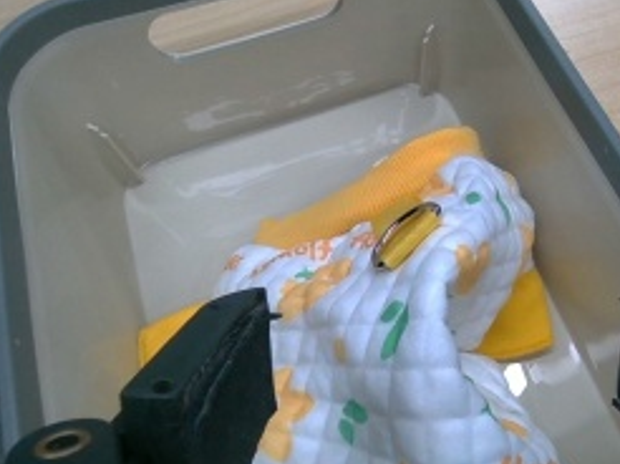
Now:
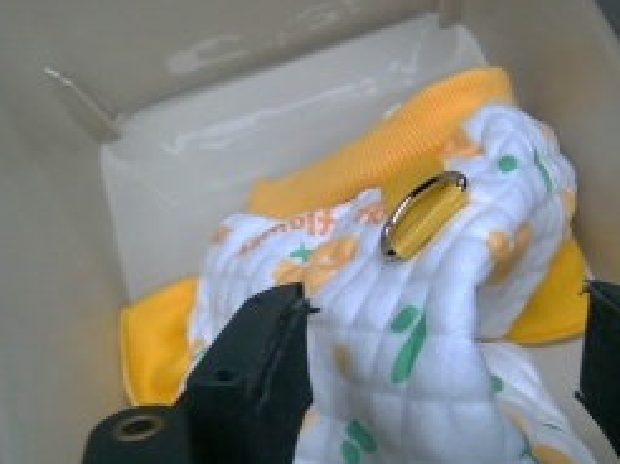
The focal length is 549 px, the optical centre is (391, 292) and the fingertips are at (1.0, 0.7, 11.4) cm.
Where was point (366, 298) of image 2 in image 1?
[360, 301]
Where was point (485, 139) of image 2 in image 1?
[456, 181]
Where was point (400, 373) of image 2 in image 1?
[387, 352]
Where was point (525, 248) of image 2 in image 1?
[487, 264]
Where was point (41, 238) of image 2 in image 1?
[80, 263]
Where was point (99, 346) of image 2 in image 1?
[123, 358]
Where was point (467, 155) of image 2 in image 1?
[442, 193]
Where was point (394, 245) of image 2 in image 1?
[383, 258]
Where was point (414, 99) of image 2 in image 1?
[399, 151]
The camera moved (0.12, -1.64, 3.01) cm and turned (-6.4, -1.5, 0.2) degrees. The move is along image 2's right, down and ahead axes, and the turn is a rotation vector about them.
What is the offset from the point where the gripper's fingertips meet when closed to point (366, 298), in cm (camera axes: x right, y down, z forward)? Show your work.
Same point in image 1: (360, 301)
Lens distortion: small
Without the rotation = (360, 301) rotated by (6.4, 1.5, -0.2) degrees = (374, 240)
Shift in y = 240 - 298 = -58 px
Pixels from centre = 240 - 292 = -52 px
Depth = (focal length · move down - pixels from centre · move ahead) / shift = (549 · (-1.64) - (-52) · 3.01) / (-58) = (-900.36 - (-156.52)) / (-58) = -743.84 / (-58) = 12.8 cm
Right of the camera = (x - centre x) · depth / focal length = (366 - 391) · 12.8 / 549 = -0.6 cm
Down from the camera = (y - centre y) · depth / focal length = (298 - 292) · 12.8 / 549 = 0.1 cm
From the fingertips = (right, down, depth) - fingertips = (-0.6, 0.1, 12.8) - (1.0, 0.7, 11.4) = (-1.6, -0.6, 1.4) cm
Would the fingertips close on that exact spot? no
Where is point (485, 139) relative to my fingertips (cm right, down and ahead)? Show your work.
Same point in image 1: (456, 181)
Lens distortion: small
Without the rotation = (456, 181) rotated by (6.4, 1.5, -0.2) degrees = (472, 115)
Shift in y = 115 - 139 = -24 px
Pixels from centre = 115 - 292 = -177 px
Depth = (focal length · move down - pixels from centre · move ahead) / shift = (549 · (-1.64) - (-177) · 3.01) / (-24) = (-900.36 - (-532.77)) / (-24) = -367.59 / (-24) = 15.3 cm
Right of the camera = (x - centre x) · depth / focal length = (485 - 391) · 15.3 / 549 = 2.6 cm
Down from the camera = (y - centre y) · depth / focal length = (139 - 292) · 15.3 / 549 = -4.3 cm
From the fingertips = (right, down, depth) - fingertips = (2.6, -4.3, 15.3) - (1.0, 0.7, 11.4) = (1.6, -5.0, 3.9) cm
Would the fingertips close on that exact spot? no
